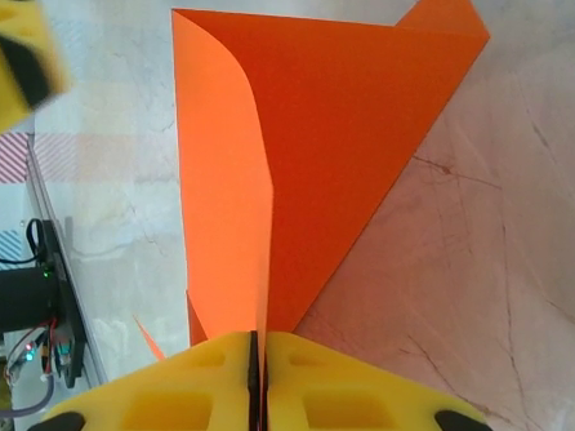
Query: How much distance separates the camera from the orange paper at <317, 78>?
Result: 11.9 cm
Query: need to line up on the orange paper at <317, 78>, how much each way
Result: Right 1.4 cm, up 3.8 cm
